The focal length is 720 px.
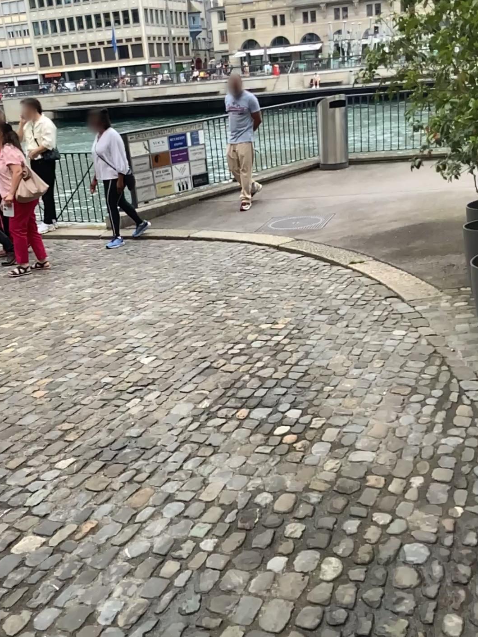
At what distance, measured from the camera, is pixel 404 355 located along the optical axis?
4.26 metres

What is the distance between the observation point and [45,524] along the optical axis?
2.82 metres

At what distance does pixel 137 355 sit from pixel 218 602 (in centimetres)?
250

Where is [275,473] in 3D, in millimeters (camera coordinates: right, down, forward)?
(158, 669, 3069)

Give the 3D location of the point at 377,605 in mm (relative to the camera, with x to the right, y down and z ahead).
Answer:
(435, 906, 2241)

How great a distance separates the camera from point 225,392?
395 cm

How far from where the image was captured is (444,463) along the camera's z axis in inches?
120

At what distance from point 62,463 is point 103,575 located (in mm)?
915

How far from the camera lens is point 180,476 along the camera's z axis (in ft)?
10.2

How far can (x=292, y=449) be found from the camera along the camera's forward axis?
3.27m

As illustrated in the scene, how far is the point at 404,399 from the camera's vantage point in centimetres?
369

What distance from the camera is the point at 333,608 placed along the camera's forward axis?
224 centimetres

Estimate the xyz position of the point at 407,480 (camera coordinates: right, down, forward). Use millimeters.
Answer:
(693, 668, 2937)

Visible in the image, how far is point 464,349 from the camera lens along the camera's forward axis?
14.0 ft
